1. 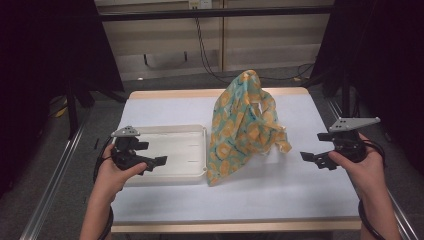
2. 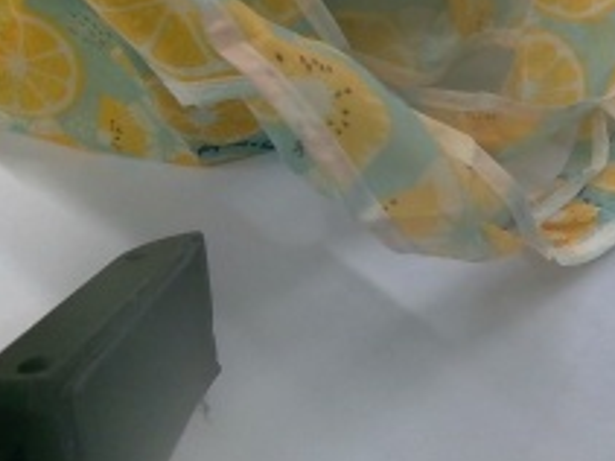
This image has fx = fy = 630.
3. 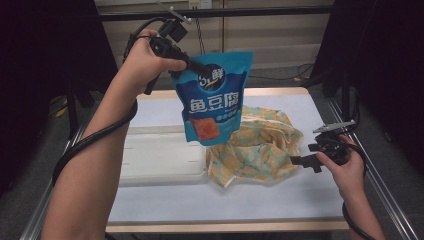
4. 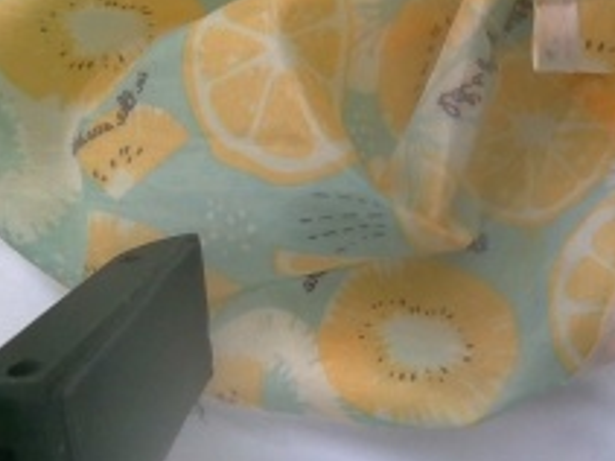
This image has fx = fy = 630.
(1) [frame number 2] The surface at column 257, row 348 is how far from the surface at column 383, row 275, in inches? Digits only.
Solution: 2.2
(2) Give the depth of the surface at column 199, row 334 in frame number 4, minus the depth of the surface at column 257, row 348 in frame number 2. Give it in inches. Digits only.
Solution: -5.9
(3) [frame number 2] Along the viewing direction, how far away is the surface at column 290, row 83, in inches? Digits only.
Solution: 4.9
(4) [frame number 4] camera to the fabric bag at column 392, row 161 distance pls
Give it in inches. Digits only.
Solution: 5.0
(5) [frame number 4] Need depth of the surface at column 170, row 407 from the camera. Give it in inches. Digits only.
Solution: 3.5
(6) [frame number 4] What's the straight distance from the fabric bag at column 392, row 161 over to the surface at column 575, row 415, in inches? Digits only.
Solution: 3.4
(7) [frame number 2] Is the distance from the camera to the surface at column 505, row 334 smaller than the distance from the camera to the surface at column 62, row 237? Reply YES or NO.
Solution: YES
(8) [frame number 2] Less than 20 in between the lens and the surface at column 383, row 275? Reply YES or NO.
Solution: YES
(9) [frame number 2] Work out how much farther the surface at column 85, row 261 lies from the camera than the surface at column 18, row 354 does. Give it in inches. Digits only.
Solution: 8.3
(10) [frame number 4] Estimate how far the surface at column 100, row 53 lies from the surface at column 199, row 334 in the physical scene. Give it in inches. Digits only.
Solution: 3.7
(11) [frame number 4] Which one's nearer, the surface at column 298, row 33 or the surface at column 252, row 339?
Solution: surface at column 298, row 33
